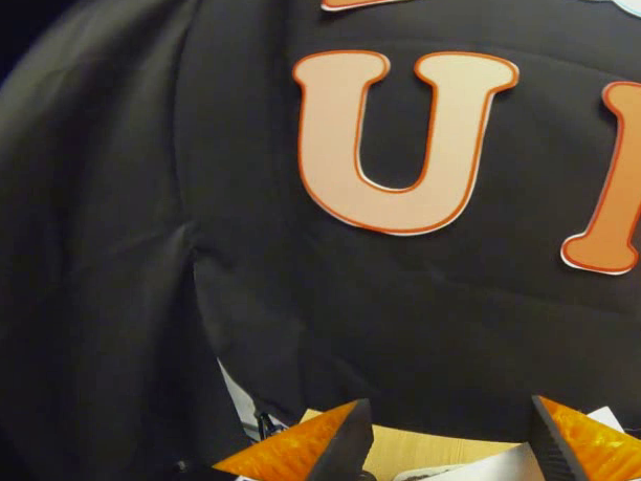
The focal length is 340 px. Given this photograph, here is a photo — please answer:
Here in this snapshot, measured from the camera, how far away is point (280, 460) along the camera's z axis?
9.4 cm

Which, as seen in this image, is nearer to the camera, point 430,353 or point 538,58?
point 538,58

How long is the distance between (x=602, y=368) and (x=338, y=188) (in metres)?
0.572

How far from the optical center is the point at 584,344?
0.383 m

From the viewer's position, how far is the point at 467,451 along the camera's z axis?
1.458 ft

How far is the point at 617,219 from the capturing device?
1.017ft

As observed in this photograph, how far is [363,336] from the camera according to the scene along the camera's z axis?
24.00 inches

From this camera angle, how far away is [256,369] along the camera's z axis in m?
0.792

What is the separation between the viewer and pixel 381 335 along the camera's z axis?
583 millimetres

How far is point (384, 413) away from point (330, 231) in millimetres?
487

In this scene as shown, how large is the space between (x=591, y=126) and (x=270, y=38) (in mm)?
569

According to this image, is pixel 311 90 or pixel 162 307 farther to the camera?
pixel 162 307

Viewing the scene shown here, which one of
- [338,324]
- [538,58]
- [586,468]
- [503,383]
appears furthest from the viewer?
[338,324]

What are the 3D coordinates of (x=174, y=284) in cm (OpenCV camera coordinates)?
(-33.1, 9.6, 68.4)

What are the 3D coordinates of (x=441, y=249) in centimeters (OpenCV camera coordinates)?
(17.7, 1.5, 46.8)

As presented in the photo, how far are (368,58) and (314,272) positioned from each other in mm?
427

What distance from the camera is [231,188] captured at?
64.8cm

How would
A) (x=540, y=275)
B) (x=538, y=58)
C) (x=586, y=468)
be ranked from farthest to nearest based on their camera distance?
(x=540, y=275) > (x=538, y=58) > (x=586, y=468)

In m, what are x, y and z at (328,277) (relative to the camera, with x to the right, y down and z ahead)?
(0.013, 0.075, 0.610)

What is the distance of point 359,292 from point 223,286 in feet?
1.087

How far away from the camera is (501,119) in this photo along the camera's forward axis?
365 millimetres

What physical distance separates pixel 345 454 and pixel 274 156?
0.558m

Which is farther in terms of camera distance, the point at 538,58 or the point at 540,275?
the point at 540,275
